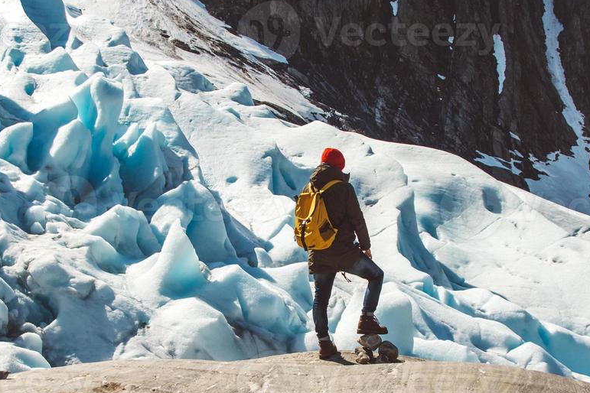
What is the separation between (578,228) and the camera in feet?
54.5

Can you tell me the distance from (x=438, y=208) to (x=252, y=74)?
26.2m

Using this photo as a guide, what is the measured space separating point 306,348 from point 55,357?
3.46m

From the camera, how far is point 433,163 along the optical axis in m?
18.1

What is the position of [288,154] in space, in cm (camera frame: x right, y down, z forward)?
(-14, -101, 1742)

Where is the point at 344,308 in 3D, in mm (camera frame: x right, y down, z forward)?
(783, 1758, 11195)

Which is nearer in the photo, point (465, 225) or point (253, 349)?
point (253, 349)

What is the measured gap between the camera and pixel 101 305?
9667 mm

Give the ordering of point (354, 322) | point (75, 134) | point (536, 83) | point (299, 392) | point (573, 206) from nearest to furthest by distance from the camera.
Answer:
1. point (299, 392)
2. point (354, 322)
3. point (75, 134)
4. point (573, 206)
5. point (536, 83)

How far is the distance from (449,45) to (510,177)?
14.9 m

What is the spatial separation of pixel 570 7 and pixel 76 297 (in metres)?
65.1

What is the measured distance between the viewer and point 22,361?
817 centimetres

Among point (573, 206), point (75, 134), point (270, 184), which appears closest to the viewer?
point (75, 134)

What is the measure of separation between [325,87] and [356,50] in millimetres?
7476

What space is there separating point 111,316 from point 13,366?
1758 mm

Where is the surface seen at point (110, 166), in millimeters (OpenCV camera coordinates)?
(-3326, -535, 13230)

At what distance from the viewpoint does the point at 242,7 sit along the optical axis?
171ft

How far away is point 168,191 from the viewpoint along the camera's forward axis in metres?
13.0

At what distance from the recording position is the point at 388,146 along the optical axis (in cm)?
1843

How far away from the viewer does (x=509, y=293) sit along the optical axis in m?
14.6

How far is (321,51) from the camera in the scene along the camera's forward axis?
171 feet

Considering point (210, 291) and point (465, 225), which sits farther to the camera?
point (465, 225)

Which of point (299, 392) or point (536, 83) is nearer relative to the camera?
point (299, 392)
